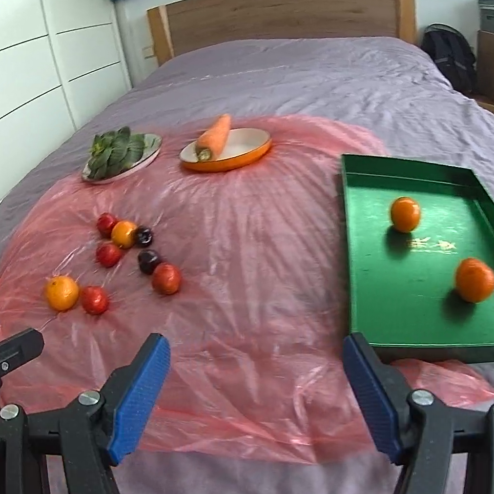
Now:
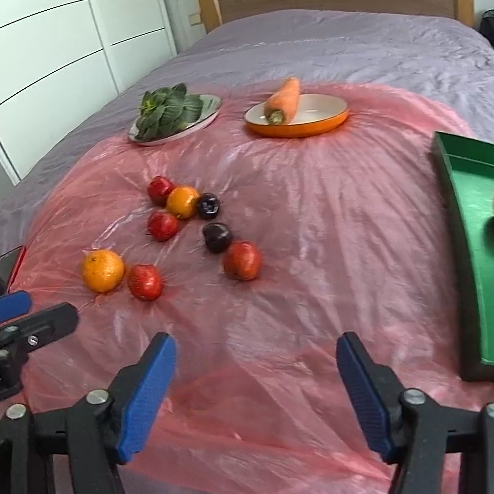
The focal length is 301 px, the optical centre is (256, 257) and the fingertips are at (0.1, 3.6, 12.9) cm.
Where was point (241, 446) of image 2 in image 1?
[158, 412]
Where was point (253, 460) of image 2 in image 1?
[167, 422]
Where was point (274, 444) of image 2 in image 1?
[182, 411]
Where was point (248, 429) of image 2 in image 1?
[164, 401]
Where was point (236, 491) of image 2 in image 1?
[155, 445]
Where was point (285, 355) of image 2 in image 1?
[193, 346]
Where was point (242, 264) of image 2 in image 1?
[164, 281]
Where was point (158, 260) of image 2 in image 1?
[105, 283]
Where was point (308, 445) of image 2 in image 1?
[206, 410]
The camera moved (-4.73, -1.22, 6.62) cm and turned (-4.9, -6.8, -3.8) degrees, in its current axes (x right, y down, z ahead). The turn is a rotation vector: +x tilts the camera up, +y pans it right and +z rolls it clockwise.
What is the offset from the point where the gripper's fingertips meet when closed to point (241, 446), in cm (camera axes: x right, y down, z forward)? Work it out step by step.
In image 1: (158, 412)
Lens distortion: large, but it has little effect on this depth
With the camera's turn undone = (158, 412) rotated by (4.9, 6.8, 3.8) degrees = (191, 371)
Disparity in y = 371 - 446 = -75 px
Pixels from centre = 371 - 257 = 114 px
Depth = (focal length · move down - pixels from centre · move ahead) / disparity = (301 · (-1.22) - 114 · 6.62) / (-75) = (-367.22 - 754.68) / (-75) = -1121.9 / (-75) = 15.0 cm
Right of the camera ≈ -0.8 cm
Down from the camera ≈ 11.1 cm
From the fingertips = (right, down, depth) - fingertips = (-0.8, 11.1, 15.0) - (0.1, 3.6, 12.9) = (-0.9, 7.5, 2.1) cm
Between the fingers? no
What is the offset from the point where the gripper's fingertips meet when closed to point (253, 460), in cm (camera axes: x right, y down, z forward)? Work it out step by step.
In image 1: (167, 422)
Lens distortion: too large to triangulate
Estimated depth ≈ 13.9 cm
Right of the camera ≈ -0.1 cm
Down from the camera ≈ 11.2 cm
From the fingertips = (right, down, depth) - fingertips = (-0.1, 11.2, 13.9) - (0.1, 3.6, 12.9) = (-0.2, 7.6, 1.0) cm
Between the fingers? no
